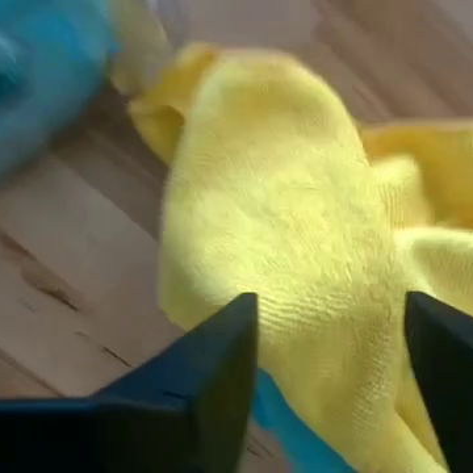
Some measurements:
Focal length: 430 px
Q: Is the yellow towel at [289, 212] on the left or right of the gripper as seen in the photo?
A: left
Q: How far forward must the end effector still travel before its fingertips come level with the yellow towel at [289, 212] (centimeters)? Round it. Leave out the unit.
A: 4
